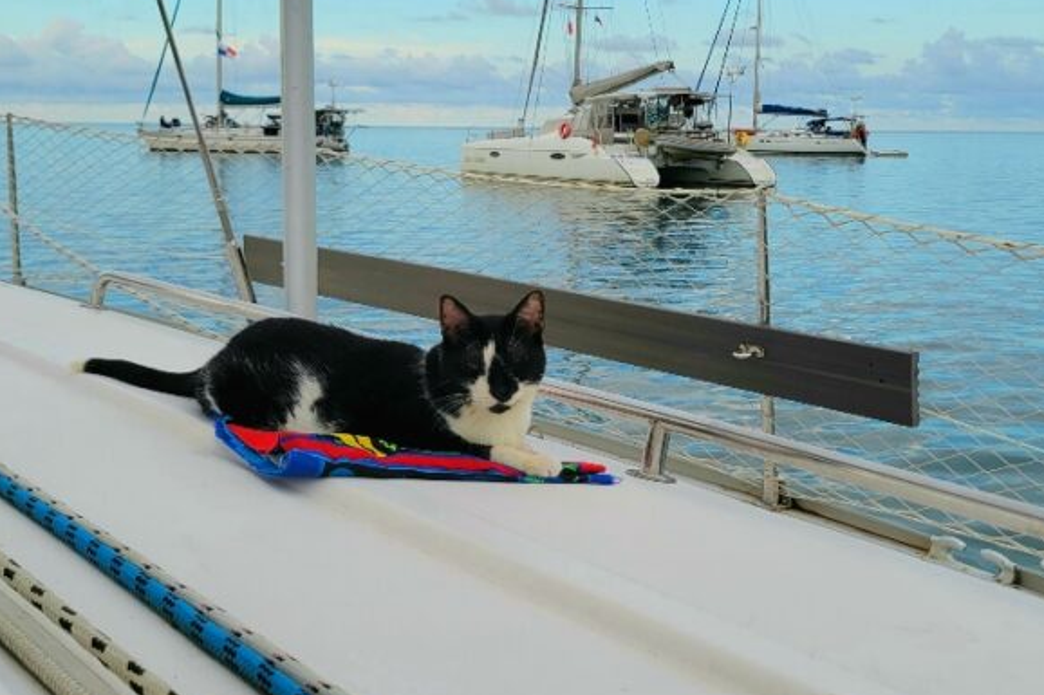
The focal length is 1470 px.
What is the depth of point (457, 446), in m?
1.67
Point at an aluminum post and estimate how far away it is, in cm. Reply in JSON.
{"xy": [295, 60], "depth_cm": 225.3}
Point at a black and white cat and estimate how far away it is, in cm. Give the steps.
Location: (374, 383)
Edges: (78, 365), (537, 383)
Size in the image = sqrt((537 - 78)**2 + (383 - 365)**2) = 459 px
Real size ~ 53.5 cm
Depth = focal length * real size / size in the image = 1470 * 53.5 / 459 = 171.3 cm
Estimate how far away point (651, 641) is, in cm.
128.6
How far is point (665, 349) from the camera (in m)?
2.20
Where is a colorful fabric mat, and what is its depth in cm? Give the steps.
Location: (371, 457)
Edges: (215, 435), (611, 481)
Size in the image = sqrt((611 - 215)**2 + (481 - 435)**2) = 399 px
Real size ~ 44.4 cm
Depth = focal length * real size / size in the image = 1470 * 44.4 / 399 = 163.6 cm
